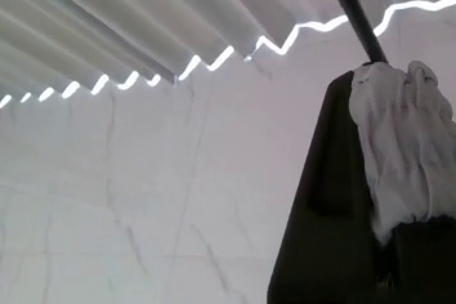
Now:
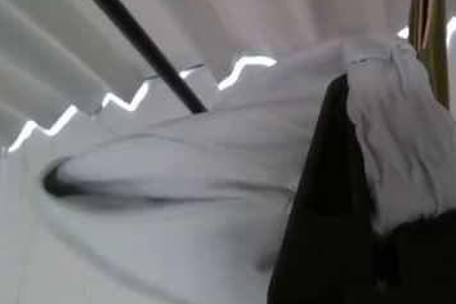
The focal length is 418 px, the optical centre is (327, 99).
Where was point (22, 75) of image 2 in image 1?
[194, 12]
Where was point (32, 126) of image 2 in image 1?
[197, 61]
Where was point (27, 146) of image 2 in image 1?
[193, 77]
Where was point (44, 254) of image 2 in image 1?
[203, 175]
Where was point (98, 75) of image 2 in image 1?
[256, 18]
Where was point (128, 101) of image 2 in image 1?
[279, 44]
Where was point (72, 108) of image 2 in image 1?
[230, 48]
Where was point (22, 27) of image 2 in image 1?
out of view
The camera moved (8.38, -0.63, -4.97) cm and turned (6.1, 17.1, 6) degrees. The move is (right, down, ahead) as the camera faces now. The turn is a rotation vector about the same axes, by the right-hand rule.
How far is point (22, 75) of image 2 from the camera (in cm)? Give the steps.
In image 1: (194, 12)
Lens distortion: too large to triangulate
Estimated depth ≈ 137.5 cm
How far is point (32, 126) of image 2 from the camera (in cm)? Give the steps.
In image 1: (197, 61)
Lens distortion: too large to triangulate
Estimated depth ≈ 160.2 cm
